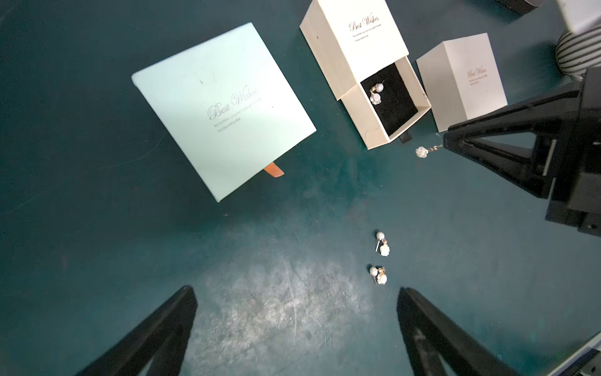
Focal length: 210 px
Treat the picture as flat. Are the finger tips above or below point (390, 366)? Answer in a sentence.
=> In the picture, the finger tips are above point (390, 366).
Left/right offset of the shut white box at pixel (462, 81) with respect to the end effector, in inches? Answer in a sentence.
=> The left/right gap between the gripper fingers and the shut white box at pixel (462, 81) measures 7.4 inches right.
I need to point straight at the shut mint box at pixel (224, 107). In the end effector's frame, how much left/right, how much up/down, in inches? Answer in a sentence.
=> Aligning the claw with the shut mint box at pixel (224, 107) in the gripper frame takes 1.9 inches left and 2.6 inches up.
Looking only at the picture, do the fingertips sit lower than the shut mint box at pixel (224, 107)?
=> Yes.
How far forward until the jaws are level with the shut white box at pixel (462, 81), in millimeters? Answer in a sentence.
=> The along-axis distance from the fingertips to the shut white box at pixel (462, 81) works out to 201 millimeters.
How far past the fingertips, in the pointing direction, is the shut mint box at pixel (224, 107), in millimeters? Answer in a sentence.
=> Measured along the approach axis, the fingertips are short of the shut mint box at pixel (224, 107) by 85 millimeters.
